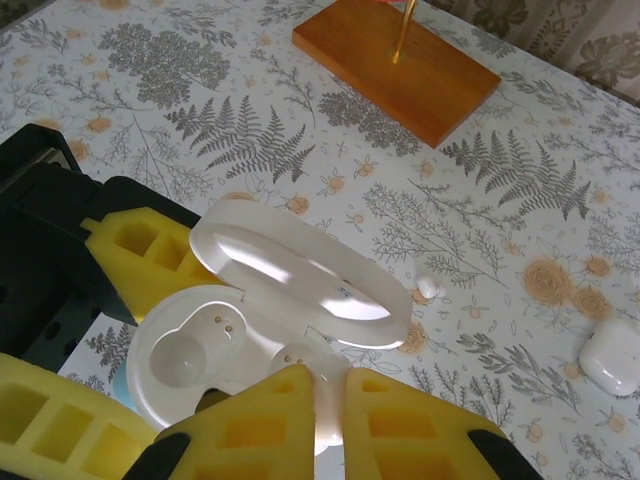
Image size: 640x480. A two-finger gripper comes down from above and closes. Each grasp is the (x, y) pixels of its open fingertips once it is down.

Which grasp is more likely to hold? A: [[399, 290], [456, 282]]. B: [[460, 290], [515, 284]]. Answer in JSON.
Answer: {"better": "A", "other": "misses"}

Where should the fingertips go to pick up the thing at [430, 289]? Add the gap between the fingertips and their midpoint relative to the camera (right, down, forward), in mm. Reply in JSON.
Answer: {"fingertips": [[410, 270], [445, 305]], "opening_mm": 42, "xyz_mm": [91, 42, 341]}

